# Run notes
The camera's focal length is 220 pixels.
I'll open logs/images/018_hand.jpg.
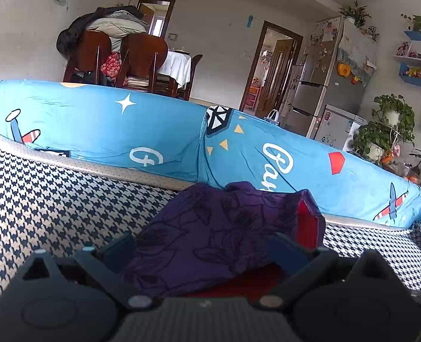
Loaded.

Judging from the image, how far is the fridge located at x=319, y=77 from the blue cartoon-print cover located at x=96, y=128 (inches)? 95.1in.
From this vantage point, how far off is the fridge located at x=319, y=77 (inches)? 83.0in.
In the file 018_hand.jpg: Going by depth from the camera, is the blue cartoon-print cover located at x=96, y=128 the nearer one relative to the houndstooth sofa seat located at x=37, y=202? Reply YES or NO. NO.
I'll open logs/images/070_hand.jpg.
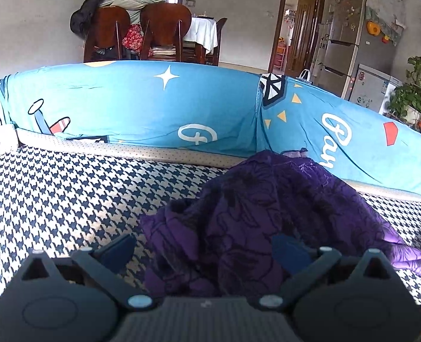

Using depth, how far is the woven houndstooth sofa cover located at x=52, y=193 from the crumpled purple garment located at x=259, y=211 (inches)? 13.2in.
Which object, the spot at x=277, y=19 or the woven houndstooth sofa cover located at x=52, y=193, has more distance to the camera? The spot at x=277, y=19.
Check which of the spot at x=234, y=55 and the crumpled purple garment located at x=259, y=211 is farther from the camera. The spot at x=234, y=55.
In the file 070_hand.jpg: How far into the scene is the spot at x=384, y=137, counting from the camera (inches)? 16.1in.
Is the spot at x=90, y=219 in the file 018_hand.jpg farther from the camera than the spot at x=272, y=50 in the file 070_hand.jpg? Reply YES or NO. NO.
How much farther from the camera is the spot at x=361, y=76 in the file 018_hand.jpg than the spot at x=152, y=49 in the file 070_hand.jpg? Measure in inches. 18.7in.
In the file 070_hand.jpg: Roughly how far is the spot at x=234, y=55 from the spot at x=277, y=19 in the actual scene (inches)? 44.6in.
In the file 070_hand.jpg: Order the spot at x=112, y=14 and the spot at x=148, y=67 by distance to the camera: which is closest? The spot at x=148, y=67.
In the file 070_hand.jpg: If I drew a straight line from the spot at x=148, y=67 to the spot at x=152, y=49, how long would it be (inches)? 51.1in.
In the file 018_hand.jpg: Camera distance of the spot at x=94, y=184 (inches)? 15.8in.
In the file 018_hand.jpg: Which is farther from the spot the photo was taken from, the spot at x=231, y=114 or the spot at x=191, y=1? The spot at x=191, y=1.
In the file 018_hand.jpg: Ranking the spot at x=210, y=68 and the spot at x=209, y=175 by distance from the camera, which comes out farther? The spot at x=210, y=68.
